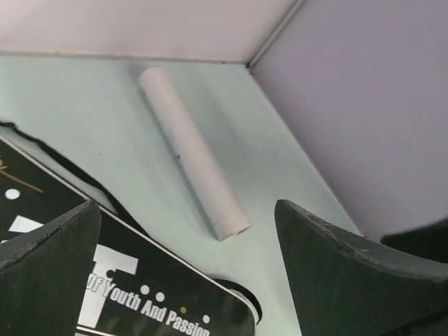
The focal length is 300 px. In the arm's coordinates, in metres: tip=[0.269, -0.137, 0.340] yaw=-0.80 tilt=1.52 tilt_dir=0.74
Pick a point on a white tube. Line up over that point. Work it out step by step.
White tube: at (222, 206)
Where the gripper would land: (78, 318)
Error right in the picture ≈ 0.202 m
Error up in the picture ≈ 0.187 m
Picture right, in the arm's axes = (cos(yaw), sin(yaw)) = (cos(-0.80), sin(-0.80)) = (0.697, -0.717)
Picture up, in the arm's axes = (-sin(yaw), cos(yaw)) = (0.717, 0.697)
Move = error right × picture right + error up × picture up = 0.202 × (0.697, -0.717) + 0.187 × (0.717, 0.697) = (0.275, -0.014) m
New position = tip + move = (0.269, -0.137) + (0.275, -0.014) = (0.544, -0.151) m
Length of the move = √(0.275² + (-0.014)²) = 0.275 m
Lined up to begin with (within 0.02 m)? 0.275 ≥ 0.02, so no
